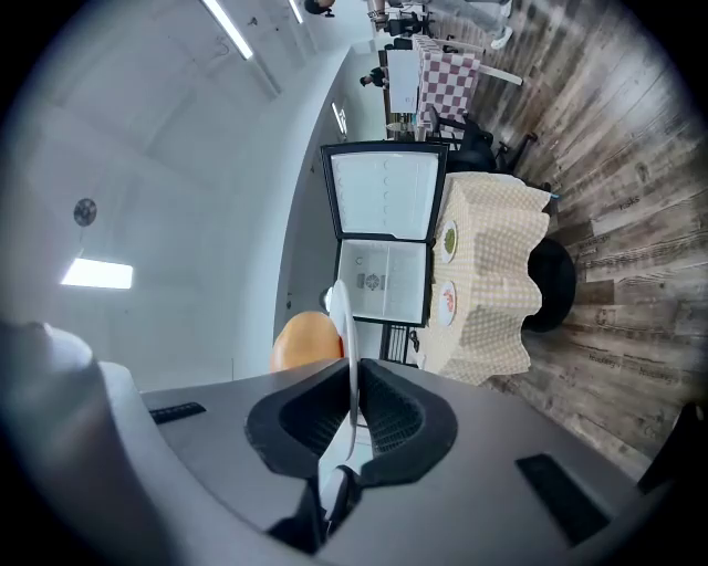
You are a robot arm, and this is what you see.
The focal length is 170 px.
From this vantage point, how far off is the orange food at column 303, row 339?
roughly 12.4 centimetres
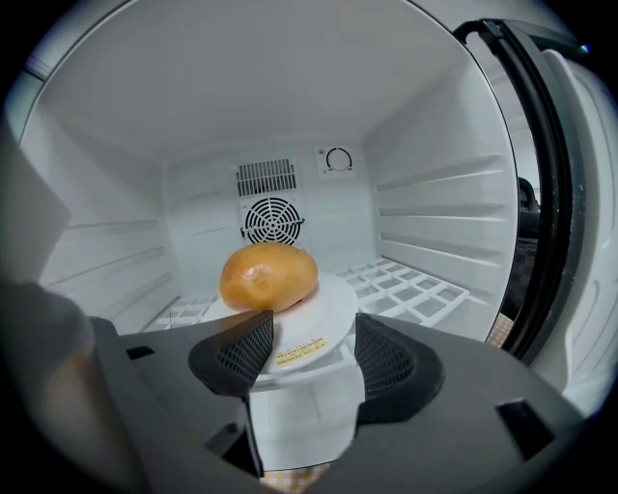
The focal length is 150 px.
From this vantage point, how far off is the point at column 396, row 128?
roughly 15.0 centimetres
